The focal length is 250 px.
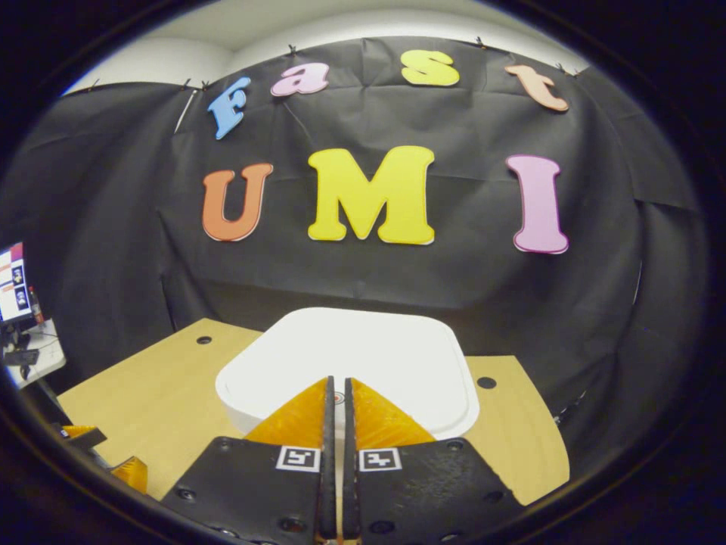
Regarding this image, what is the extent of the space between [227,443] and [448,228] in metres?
0.603

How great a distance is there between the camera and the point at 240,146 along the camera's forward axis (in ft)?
2.165

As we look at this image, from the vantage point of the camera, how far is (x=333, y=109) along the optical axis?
1.855ft

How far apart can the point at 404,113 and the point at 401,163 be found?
0.192m

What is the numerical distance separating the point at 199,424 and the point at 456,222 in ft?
2.465

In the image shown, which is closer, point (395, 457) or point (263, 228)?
point (395, 457)

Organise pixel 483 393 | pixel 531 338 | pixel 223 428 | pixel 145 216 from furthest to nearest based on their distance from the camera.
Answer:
pixel 145 216 > pixel 531 338 > pixel 483 393 > pixel 223 428

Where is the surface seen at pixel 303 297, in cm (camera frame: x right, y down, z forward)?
(-17.2, 8.1, 68.7)

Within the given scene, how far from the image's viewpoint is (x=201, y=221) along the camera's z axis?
2.386ft

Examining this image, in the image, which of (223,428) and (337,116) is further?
(337,116)

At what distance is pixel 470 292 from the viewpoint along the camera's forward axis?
0.573 meters

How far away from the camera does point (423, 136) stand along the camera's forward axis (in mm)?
532

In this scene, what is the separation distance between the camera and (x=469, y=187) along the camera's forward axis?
1.735 ft

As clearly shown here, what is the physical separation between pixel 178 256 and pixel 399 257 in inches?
32.83

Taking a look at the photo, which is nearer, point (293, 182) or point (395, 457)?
point (395, 457)

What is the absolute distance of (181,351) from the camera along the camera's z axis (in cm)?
51.4

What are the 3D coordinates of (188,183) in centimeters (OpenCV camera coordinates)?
(-66.6, -40.4, 69.7)

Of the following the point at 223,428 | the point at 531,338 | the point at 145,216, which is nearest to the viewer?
the point at 223,428

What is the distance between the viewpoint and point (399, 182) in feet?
1.872

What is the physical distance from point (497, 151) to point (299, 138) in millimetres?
561

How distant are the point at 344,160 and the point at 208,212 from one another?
0.527 metres

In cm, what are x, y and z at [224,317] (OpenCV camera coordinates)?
(-51.2, 18.8, 78.4)

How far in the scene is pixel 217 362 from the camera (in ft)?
1.655
